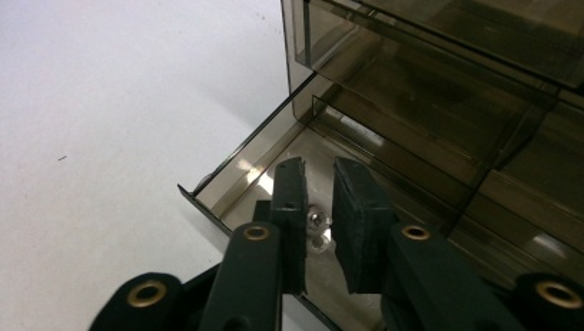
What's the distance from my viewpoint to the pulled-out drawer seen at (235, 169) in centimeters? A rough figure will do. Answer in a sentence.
The depth is 12 cm.
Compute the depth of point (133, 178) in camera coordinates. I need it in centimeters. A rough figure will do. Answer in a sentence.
The depth is 15 cm.
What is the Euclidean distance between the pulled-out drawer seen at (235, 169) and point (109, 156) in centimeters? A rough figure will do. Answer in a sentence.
It's about 8 cm.
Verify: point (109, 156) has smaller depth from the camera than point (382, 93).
no
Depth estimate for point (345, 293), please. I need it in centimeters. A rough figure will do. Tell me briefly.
Somewhere near 11 cm.
